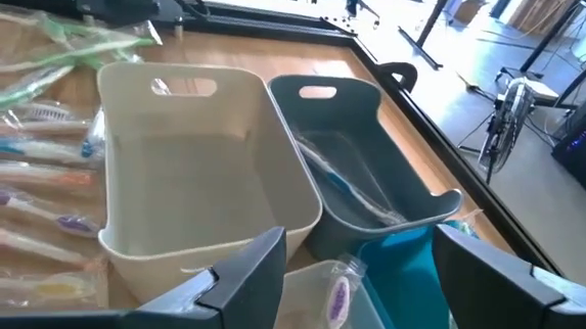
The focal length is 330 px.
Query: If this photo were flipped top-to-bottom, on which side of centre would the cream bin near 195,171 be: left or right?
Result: left
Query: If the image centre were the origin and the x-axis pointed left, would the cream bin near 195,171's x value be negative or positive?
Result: positive
